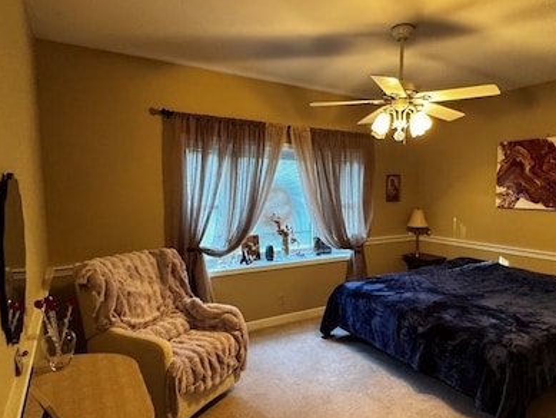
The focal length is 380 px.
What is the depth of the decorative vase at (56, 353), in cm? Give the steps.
Edge pixels: (58, 331), (58, 370)
Physical size ≈ 19.0 cm
Size in the image = 370 − 331 = 39 px
Distance = focal length × physical size / size in the image = 380 × 19.0 / 39 = 185.1 cm
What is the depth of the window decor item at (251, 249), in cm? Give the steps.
Edge pixels: (250, 234), (250, 263)
Physical size ≈ 31.3 cm
Size in the image = 263 − 234 = 29 px
Distance = focal length × physical size / size in the image = 380 × 31.3 / 29 = 410.1 cm
